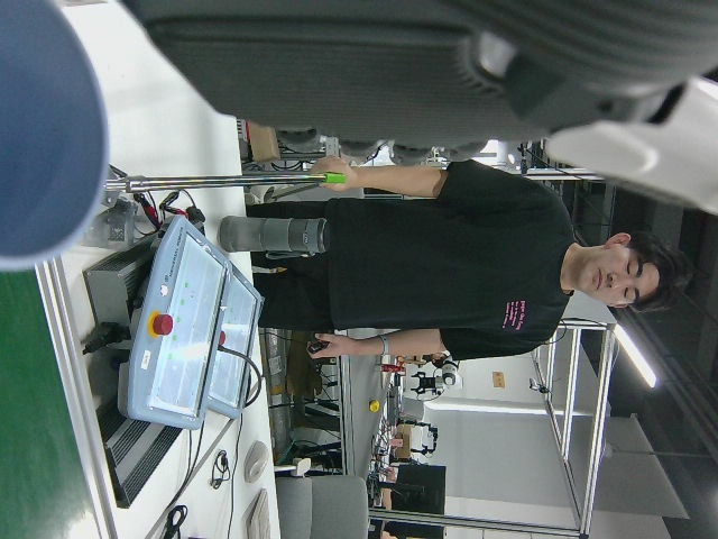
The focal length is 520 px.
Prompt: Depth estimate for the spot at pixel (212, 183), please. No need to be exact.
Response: It's 818 mm away.

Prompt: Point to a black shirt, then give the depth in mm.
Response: (449, 271), 1233 mm

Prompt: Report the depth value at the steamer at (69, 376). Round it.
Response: I don't see the steamer anywhere in the frame.

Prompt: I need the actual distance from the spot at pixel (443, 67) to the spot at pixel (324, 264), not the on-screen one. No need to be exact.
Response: 1236 mm

